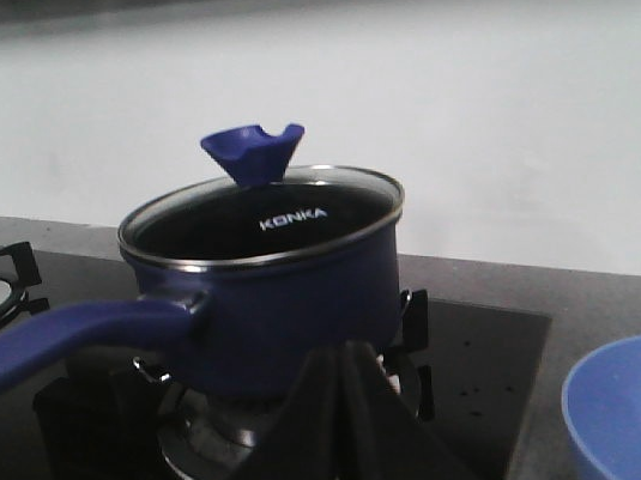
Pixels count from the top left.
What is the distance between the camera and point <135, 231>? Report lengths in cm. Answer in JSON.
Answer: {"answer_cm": 34.1}
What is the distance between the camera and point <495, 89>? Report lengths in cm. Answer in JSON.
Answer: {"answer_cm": 52.9}
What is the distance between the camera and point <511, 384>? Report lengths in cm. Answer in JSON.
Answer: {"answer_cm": 40.3}
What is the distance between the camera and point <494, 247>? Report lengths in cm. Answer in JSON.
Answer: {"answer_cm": 58.8}
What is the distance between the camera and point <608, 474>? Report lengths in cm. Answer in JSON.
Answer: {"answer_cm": 23.7}
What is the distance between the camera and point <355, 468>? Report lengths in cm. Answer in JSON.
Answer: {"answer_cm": 8.4}
